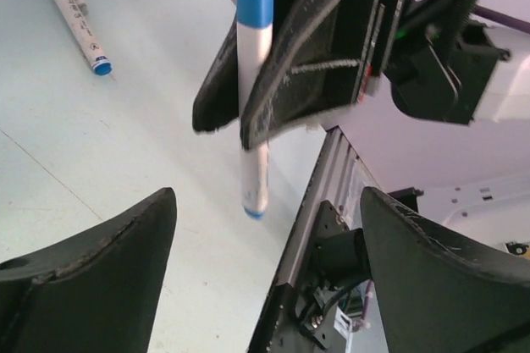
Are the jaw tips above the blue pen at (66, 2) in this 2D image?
No.
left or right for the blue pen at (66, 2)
Left.
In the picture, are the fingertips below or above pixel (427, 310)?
Above.
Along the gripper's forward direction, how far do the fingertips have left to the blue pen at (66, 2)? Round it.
9 inches.
